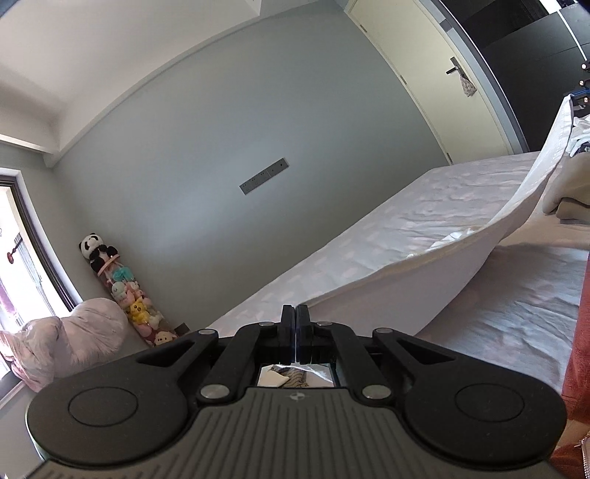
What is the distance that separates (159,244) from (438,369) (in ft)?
6.137

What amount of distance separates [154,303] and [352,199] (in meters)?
1.542

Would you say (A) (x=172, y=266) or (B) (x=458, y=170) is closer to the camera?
(B) (x=458, y=170)

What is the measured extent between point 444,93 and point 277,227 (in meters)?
1.685

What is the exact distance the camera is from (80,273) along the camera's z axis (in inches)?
52.00

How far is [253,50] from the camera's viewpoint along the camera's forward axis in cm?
169.0

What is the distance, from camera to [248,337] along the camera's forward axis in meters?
0.096

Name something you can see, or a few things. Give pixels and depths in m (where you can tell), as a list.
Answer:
- white T-shirt (424, 273)
- bed (424, 217): 0.945 m

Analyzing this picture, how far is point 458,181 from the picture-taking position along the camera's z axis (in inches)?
41.15

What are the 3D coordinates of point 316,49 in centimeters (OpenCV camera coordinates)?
(16.5, -160.0, 178.0)

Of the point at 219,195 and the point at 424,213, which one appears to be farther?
the point at 219,195

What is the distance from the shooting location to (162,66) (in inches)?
61.44

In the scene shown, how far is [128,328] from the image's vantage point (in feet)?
4.769

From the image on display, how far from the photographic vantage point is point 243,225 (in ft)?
5.859

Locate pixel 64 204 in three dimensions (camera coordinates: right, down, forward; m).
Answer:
(-1.684, -0.349, 1.500)

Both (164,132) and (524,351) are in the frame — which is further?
(164,132)

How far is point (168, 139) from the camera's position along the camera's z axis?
5.374 feet

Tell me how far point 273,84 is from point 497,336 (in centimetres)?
198.5
